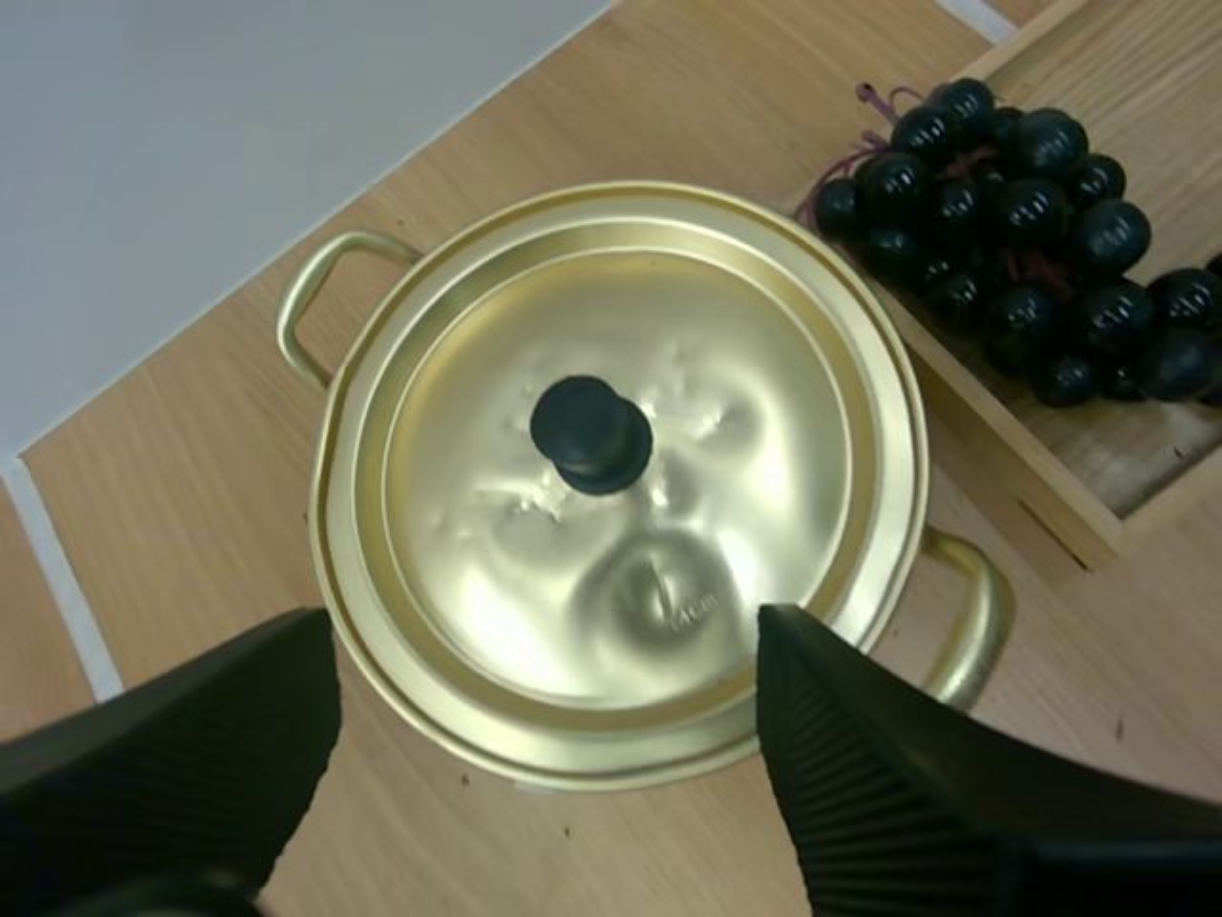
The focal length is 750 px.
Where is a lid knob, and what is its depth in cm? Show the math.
Position in the image: (592, 430)
Edge pixels: (557, 468), (626, 399)
Span in the image = sqrt((626 - 557)**2 + (468 - 399)**2) = 98 px
Real span ~ 2.3 cm
Distance = focal length * real span / span in the image = 750 * 2.3 / 98 = 17.6 cm
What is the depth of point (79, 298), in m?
0.339
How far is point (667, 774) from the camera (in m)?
0.179
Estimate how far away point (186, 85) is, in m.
0.369
